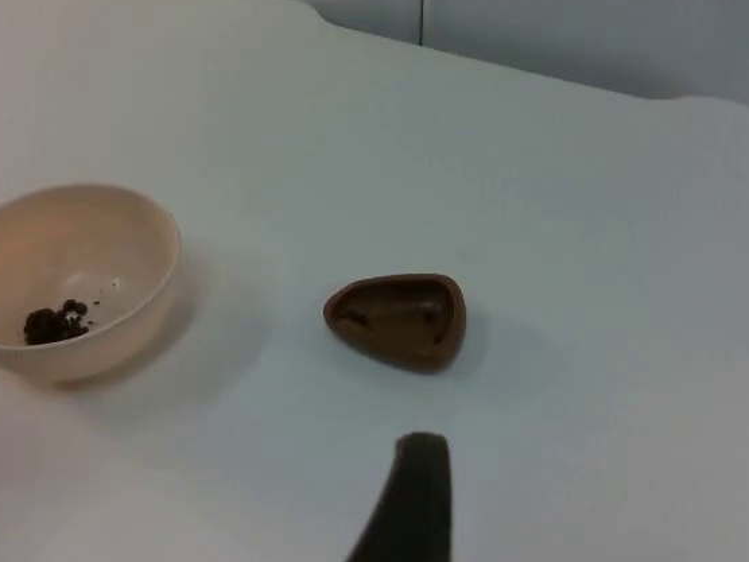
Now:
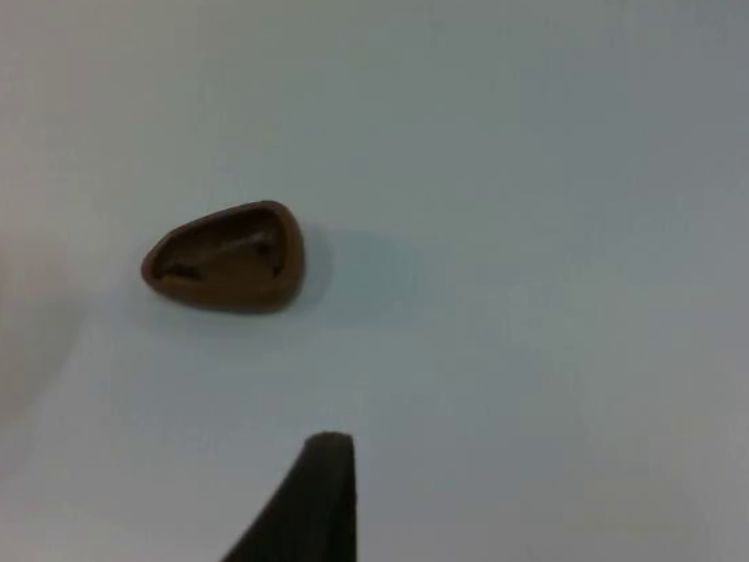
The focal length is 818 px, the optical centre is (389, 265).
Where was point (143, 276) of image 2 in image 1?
[324, 315]
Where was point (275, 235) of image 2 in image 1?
[443, 307]
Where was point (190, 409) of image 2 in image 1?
[338, 439]
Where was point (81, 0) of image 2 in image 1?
[322, 69]
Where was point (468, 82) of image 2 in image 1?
[649, 210]
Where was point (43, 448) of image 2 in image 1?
[212, 438]
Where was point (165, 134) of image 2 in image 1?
[367, 197]
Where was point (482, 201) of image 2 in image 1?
[640, 322]
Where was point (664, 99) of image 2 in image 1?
out of view
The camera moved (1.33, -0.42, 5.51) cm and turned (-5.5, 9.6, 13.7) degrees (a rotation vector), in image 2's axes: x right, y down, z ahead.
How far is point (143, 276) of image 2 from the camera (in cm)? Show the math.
In image 1: (324, 315)
Lens distortion: small
With the camera's turn undone = (324, 315) rotated by (5.5, -9.6, -13.7) degrees = (189, 268)
Disparity in x = 189 - 143 = 46 px
Pixels from centre = 189 - 389 = -200 px
Depth = (focal length * move right - pixels from centre * move ahead) / disparity = (818 * 1.33 - (-200) * 5.51) / 46 = (1087.94 - (-1102)) / 46 = 2189.94 / 46 = 47.6 cm
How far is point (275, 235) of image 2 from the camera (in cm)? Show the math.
In image 1: (443, 307)
Lens distortion: small
With the camera's turn undone = (443, 307) rotated by (5.5, -9.6, -13.7) degrees = (306, 231)
Disparity in x = 306 - 275 = 31 px
Pixels from centre = 306 - 389 = -83 px
Depth = (focal length * move right - pixels from centre * move ahead) / disparity = (818 * 1.33 - (-83) * 5.51) / 31 = (1087.94 - (-457.33)) / 31 = 1545.27 / 31 = 49.8 cm
